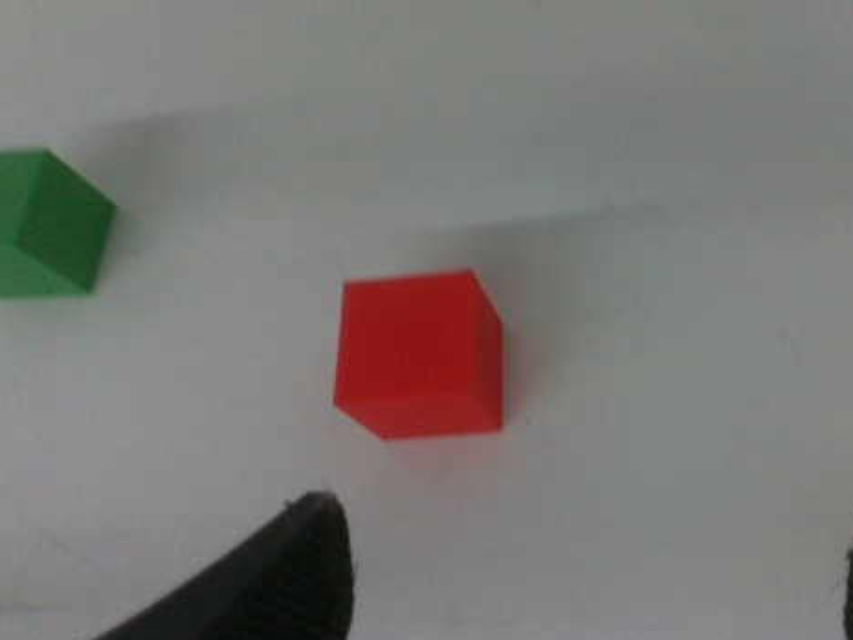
- closer to fingertips, the green cube near x=35, y=224 vs the red cube near x=419, y=353: The red cube
